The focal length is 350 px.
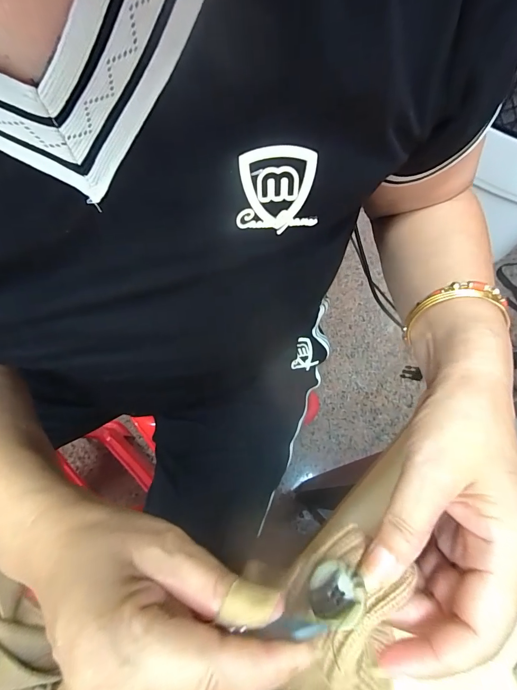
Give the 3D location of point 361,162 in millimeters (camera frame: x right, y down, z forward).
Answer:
(47, -83, 162)

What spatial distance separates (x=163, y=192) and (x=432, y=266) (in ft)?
0.647

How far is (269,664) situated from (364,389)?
0.961 metres

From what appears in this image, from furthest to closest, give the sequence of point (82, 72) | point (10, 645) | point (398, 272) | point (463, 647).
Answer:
point (10, 645) > point (398, 272) > point (463, 647) > point (82, 72)

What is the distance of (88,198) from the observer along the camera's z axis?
0.152m

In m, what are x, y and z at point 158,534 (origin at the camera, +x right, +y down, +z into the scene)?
(-0.047, 0.089, 0.166)

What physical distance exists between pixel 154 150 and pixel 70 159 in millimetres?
32

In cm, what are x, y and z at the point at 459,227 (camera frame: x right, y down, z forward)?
(15.1, -8.8, 26.6)

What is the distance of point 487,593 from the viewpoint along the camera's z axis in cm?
14.2

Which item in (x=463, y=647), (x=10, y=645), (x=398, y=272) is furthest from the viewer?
(x=10, y=645)

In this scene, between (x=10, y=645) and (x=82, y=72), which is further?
(x=10, y=645)

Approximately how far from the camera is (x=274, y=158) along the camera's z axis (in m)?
0.152

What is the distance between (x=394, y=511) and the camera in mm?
166

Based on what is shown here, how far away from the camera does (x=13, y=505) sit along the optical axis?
18.1 cm

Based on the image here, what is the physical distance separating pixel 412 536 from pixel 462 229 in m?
0.217

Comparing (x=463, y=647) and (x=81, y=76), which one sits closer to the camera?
(x=81, y=76)

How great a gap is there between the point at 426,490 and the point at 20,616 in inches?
19.76

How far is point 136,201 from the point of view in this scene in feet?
0.504

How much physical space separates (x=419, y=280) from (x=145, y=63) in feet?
0.719

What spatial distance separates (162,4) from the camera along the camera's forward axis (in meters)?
0.109

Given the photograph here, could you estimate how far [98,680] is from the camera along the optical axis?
0.407ft

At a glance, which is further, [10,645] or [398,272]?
[10,645]

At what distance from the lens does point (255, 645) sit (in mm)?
142
